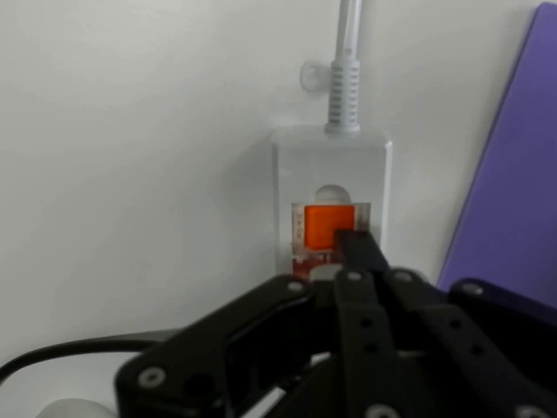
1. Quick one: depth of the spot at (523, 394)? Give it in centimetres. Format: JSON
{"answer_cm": 7.4}
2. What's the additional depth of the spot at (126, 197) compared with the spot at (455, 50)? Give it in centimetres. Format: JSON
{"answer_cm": 3.0}
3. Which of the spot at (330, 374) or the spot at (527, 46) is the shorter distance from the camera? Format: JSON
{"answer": "spot at (330, 374)"}
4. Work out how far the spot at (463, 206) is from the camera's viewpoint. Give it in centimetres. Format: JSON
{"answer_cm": 21.9}
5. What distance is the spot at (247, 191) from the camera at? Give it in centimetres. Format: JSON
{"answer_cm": 21.9}
